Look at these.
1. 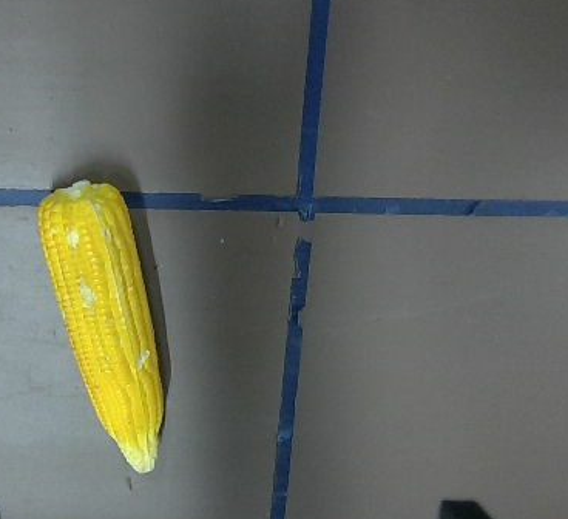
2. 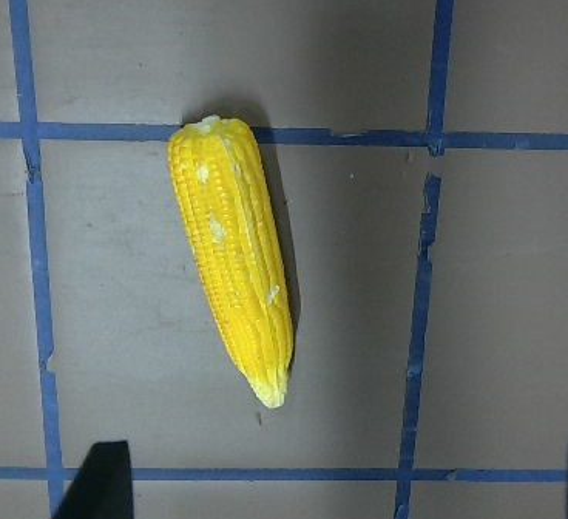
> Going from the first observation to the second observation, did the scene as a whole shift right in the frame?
yes
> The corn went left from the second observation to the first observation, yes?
yes
